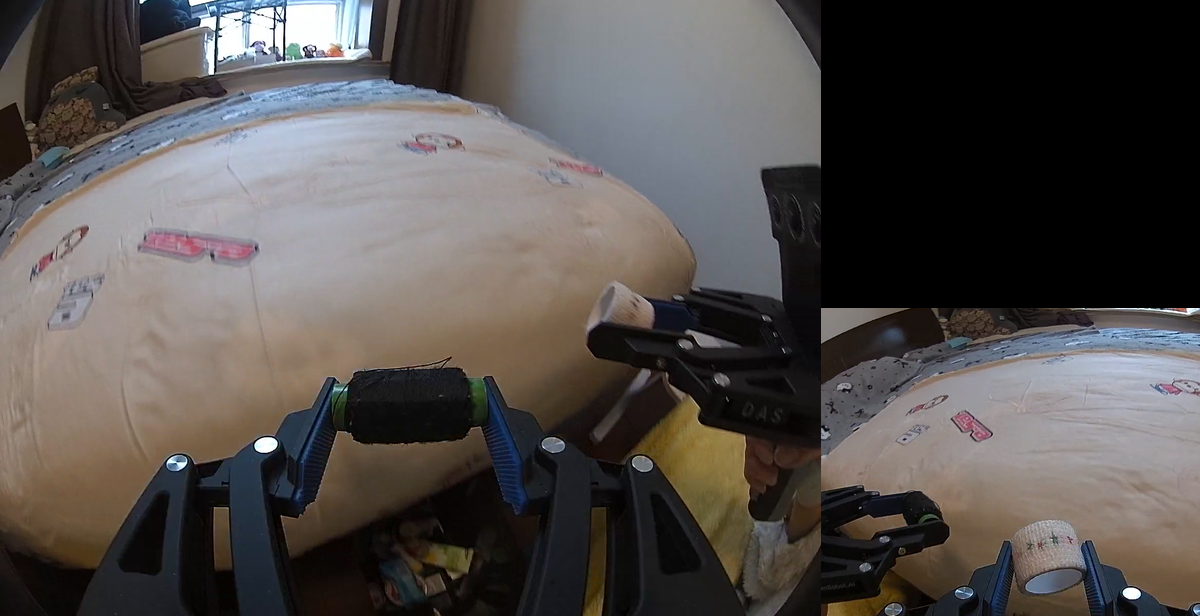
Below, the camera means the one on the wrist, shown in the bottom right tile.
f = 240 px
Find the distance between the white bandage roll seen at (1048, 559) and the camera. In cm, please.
~9.3 centimetres
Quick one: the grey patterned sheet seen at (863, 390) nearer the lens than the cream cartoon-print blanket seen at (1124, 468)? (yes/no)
no
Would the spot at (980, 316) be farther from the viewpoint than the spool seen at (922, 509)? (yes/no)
yes
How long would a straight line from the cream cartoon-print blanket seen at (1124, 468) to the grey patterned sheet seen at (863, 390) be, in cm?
~112.1 centimetres
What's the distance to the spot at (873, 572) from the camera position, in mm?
~100 millimetres
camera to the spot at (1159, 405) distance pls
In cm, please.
~29.6 centimetres
